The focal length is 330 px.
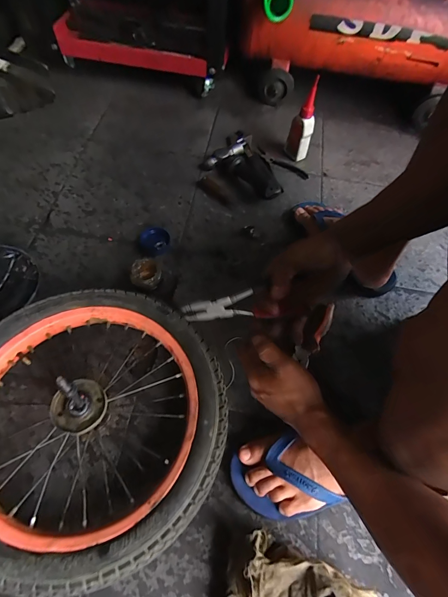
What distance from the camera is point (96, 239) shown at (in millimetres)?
683

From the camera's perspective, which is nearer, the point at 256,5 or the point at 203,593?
the point at 203,593

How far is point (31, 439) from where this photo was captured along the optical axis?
48.9 centimetres

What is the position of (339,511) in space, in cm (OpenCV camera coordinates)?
(16.6, 30.6, 47.1)

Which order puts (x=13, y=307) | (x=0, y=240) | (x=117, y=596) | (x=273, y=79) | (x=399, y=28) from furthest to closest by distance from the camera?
(x=273, y=79)
(x=399, y=28)
(x=0, y=240)
(x=13, y=307)
(x=117, y=596)

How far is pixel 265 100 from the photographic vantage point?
92.8 centimetres

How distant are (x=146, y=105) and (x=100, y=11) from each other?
0.310 m

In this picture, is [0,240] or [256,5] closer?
[0,240]

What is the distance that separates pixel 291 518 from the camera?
451 mm

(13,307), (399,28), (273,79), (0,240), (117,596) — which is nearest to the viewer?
(117,596)

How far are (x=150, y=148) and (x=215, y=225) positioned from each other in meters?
0.299

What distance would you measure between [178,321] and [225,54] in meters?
0.761

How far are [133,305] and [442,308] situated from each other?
449mm

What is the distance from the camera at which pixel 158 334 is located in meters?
0.527

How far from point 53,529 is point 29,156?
770 millimetres

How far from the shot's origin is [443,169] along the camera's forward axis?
1.203 feet

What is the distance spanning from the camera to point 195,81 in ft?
2.877

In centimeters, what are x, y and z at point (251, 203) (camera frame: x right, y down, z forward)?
(6.3, -21.9, 74.9)

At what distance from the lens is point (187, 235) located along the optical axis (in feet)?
2.289

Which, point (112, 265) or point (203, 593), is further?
point (112, 265)

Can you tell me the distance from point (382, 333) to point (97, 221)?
2.046 ft

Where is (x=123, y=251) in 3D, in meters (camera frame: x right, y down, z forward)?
(-0.205, -0.097, 0.665)

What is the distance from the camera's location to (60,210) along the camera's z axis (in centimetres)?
70.9
